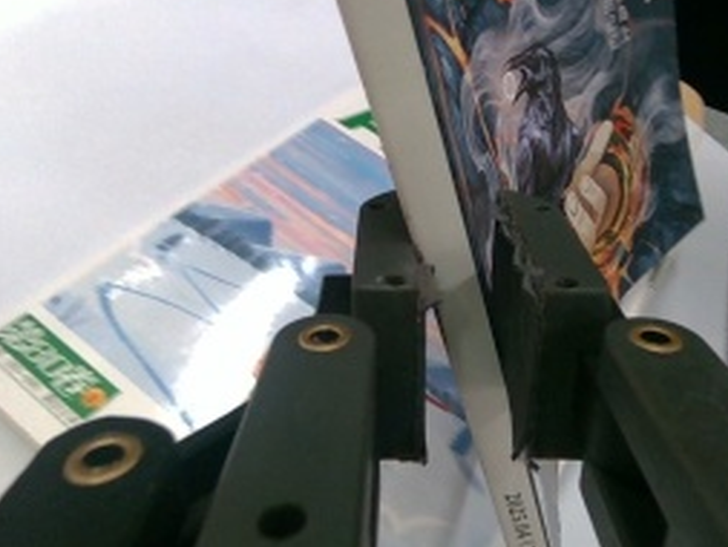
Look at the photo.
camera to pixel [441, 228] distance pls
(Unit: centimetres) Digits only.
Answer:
9.2
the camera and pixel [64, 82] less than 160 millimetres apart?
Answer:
no
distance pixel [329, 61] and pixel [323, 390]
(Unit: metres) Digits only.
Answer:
0.345
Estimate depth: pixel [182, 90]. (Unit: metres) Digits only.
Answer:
0.344
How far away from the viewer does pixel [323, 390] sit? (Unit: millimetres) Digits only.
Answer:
66
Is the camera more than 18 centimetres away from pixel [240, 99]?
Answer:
yes
